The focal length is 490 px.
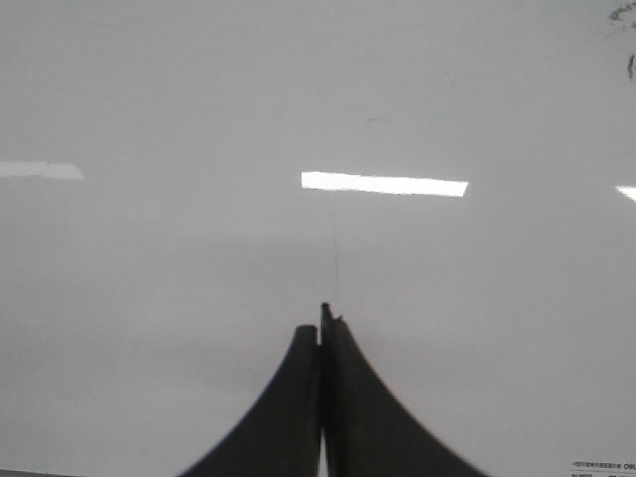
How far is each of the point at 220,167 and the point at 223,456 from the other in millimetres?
266

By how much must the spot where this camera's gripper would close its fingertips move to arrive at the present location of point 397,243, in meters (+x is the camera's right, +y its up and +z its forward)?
(0.049, 0.021, 0.194)

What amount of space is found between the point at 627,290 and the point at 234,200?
25.0 centimetres

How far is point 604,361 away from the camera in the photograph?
11.89 inches

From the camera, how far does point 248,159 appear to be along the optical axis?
1.040 feet

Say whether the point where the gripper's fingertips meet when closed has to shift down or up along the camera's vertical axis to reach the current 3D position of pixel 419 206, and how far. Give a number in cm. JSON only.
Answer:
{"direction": "up", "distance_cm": 4.5}

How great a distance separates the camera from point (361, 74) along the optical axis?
31.2 centimetres

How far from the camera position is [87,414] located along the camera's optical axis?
0.33 meters

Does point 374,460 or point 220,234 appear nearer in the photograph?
point 374,460

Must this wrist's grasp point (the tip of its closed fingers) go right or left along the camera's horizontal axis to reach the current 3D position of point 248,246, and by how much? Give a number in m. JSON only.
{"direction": "left", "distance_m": 0.046}

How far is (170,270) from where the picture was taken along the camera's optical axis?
0.32 meters

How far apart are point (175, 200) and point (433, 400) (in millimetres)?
209

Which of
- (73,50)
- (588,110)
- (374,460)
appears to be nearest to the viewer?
(374,460)

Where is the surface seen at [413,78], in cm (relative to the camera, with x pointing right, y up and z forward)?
(6.3, 9.4, 31.0)

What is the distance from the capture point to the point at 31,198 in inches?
12.88

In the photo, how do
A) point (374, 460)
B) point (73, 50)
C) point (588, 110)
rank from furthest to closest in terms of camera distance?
1. point (73, 50)
2. point (588, 110)
3. point (374, 460)

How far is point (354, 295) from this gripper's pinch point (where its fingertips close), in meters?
0.20

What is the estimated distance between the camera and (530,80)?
1.002ft

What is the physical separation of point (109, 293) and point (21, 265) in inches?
2.47

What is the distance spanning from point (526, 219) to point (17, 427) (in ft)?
1.18

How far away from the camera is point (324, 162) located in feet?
1.03

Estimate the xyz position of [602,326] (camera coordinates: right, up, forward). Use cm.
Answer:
(17.6, -6.1, 30.2)

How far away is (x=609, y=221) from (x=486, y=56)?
0.13m

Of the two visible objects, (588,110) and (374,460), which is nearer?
(374,460)

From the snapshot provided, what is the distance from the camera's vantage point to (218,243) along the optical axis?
0.32m

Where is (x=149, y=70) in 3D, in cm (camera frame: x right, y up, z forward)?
(-10.8, 10.2, 32.1)
